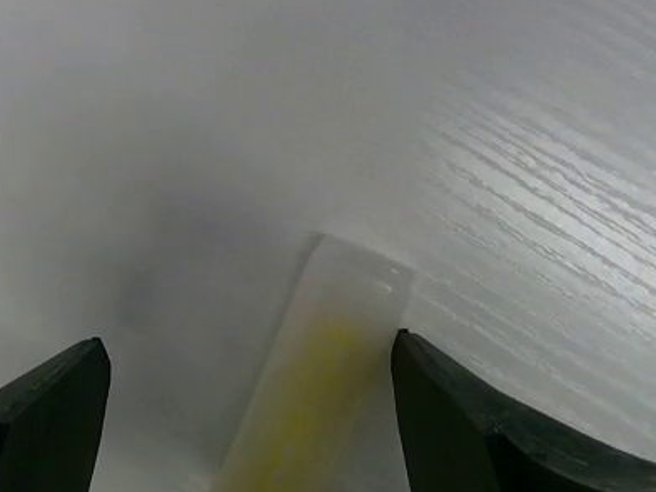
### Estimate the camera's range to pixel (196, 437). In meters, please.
0.154

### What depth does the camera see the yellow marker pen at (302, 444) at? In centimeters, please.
14.8

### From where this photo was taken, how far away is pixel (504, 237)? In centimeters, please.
14.7

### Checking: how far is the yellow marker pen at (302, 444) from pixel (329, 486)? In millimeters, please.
13

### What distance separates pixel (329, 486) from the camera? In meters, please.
0.151

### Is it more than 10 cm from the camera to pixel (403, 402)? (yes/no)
Yes.

